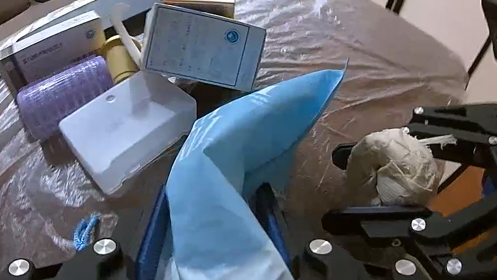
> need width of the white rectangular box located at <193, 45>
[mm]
42 mm
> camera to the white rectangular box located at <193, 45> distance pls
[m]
0.169 m
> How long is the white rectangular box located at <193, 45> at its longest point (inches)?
2.8 in
